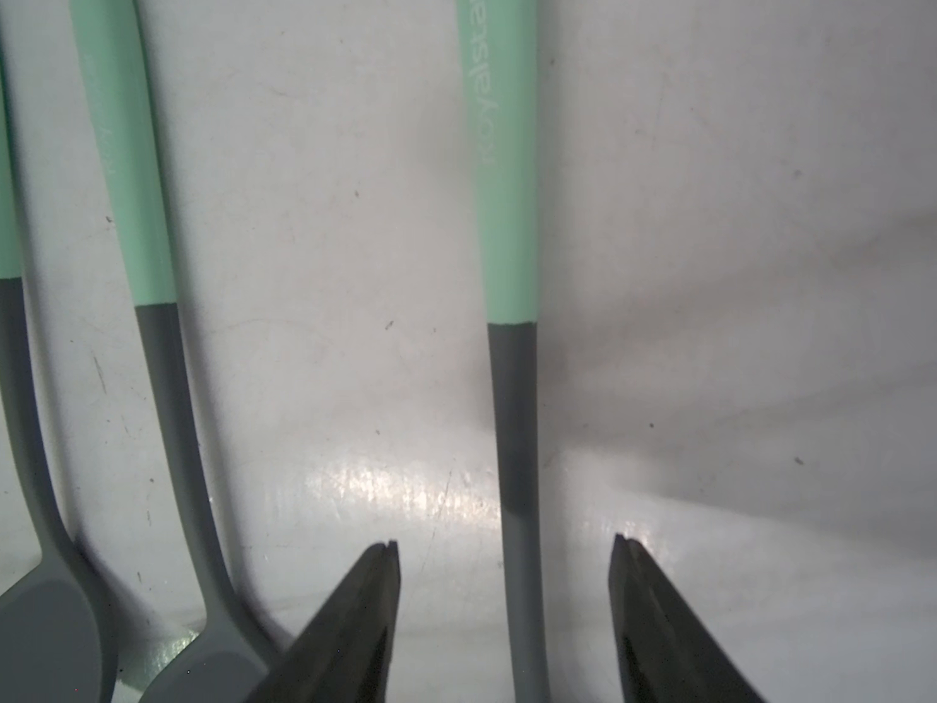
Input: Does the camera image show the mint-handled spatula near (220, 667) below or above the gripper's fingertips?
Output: below
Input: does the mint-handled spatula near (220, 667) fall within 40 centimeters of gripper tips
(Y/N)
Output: Y
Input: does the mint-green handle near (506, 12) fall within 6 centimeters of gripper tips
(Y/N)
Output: N
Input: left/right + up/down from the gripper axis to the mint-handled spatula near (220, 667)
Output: left 10.9 centimeters; down 9.6 centimeters
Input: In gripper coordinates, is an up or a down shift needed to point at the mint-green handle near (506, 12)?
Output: up
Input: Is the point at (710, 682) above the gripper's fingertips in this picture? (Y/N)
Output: N
